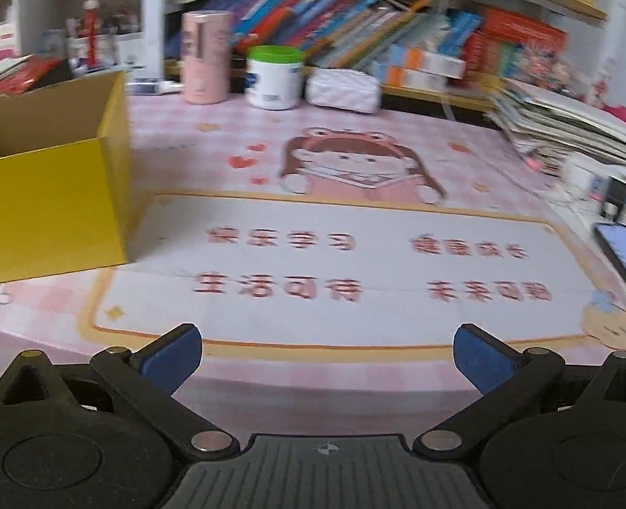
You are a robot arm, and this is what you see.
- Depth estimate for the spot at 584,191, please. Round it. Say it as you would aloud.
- forty-nine centimetres
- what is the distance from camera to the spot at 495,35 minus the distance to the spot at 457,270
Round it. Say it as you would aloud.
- thirty-three centimetres
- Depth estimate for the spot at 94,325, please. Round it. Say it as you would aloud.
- twenty-six centimetres
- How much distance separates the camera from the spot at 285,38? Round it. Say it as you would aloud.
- seventy centimetres
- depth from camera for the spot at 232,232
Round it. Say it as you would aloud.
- thirty-six centimetres
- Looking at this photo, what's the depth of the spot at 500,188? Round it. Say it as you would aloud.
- fifty centimetres
